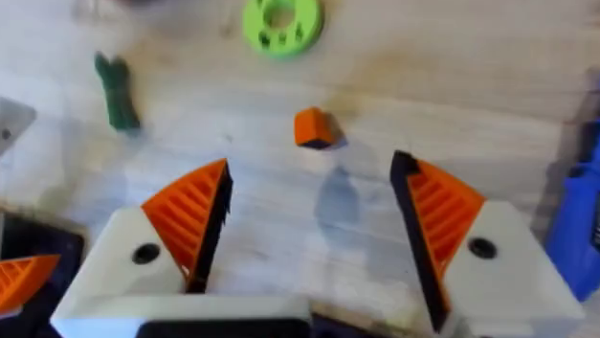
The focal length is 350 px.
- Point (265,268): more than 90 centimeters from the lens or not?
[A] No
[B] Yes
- [A]
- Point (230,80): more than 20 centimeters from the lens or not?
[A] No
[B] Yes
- [B]
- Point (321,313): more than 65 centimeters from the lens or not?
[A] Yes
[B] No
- [B]
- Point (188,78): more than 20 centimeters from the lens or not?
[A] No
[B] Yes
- [B]
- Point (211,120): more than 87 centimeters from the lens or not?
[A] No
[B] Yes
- [A]
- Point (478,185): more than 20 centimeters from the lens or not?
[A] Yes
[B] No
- [A]
